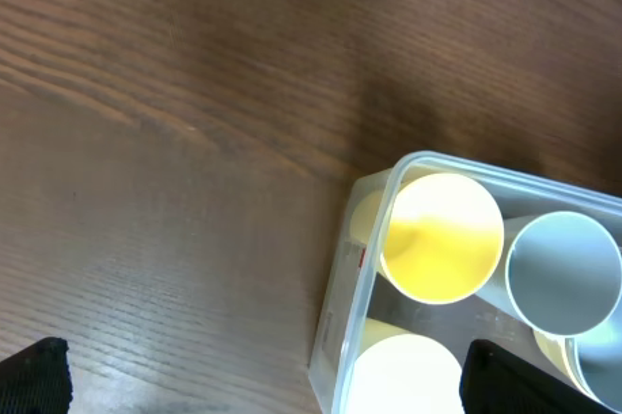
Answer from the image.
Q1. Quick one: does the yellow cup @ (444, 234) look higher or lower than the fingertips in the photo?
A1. Higher.

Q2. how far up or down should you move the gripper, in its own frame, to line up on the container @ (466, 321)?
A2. Down: 6.5 inches.

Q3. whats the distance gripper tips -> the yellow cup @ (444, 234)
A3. 9.6 inches.

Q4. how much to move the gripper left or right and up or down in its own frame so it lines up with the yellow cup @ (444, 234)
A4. Right: 5.0 inches, down: 3.0 inches.

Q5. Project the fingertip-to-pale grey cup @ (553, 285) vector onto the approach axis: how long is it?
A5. 6.8 inches.

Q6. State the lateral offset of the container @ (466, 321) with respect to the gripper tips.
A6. Right: 6.5 inches.

